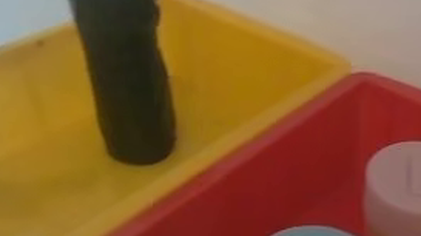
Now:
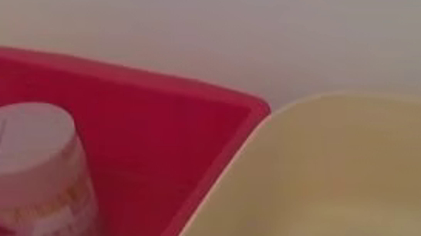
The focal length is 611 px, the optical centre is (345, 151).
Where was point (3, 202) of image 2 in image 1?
out of view
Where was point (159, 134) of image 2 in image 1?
out of view
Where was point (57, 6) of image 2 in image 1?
[412, 40]
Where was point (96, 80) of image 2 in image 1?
out of view
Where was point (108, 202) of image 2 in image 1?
out of view
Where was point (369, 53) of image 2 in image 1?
out of view
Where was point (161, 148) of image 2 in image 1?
out of view
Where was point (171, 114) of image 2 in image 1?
out of view
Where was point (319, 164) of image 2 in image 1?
out of view
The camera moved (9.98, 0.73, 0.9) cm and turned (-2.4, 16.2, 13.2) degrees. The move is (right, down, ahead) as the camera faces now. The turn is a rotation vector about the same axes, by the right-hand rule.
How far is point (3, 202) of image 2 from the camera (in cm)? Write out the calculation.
Match in image 1: out of view, so can't triangulate
Estimated depth ≈ 25.1 cm
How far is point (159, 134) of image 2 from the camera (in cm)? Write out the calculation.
Match in image 1: out of view, so can't triangulate
Estimated depth ≈ 33.4 cm
